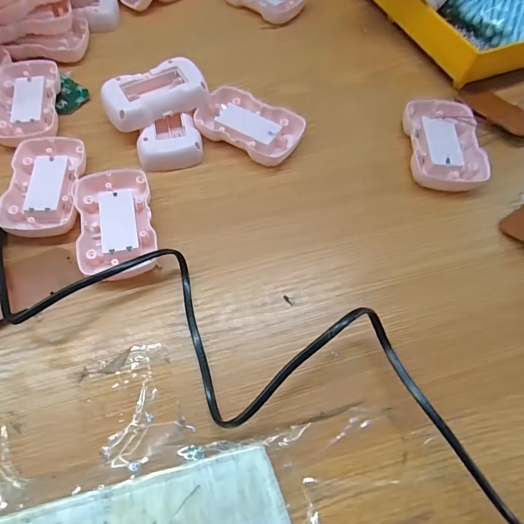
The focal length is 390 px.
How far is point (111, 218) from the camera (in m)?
0.28
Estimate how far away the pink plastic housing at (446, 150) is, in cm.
32.2
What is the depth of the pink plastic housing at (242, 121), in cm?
33.4
